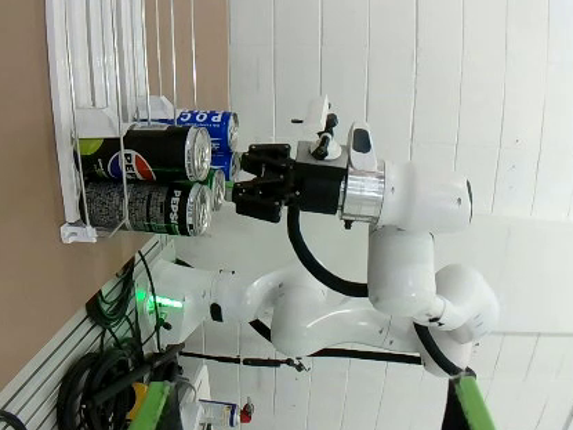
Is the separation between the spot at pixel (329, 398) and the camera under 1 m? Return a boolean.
False

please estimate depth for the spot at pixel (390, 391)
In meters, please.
2.218 m

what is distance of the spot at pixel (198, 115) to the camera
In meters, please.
0.630 m

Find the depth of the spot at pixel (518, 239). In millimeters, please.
1949 mm

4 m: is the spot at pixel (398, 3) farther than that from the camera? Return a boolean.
False

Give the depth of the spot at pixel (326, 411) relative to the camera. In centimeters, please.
230.4 cm

